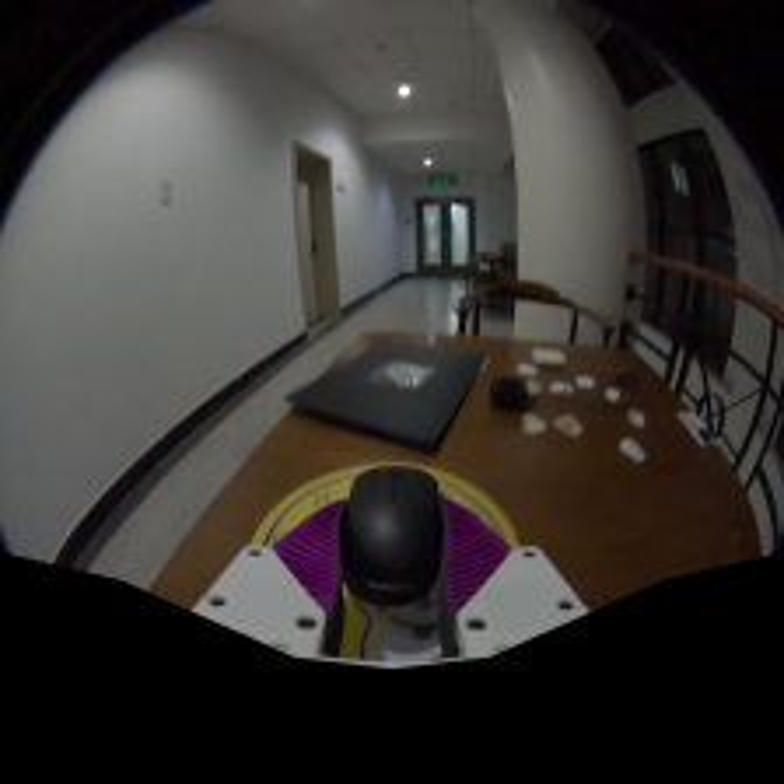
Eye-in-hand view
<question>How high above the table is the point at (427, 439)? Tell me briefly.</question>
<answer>Its height is 16mm.</answer>
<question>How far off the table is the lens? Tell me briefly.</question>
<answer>The camera is at 218mm.</answer>
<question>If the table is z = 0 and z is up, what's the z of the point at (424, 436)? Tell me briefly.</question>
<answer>Its height is 16mm.</answer>
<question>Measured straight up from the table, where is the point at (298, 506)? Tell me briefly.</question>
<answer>It's 0mm up.</answer>
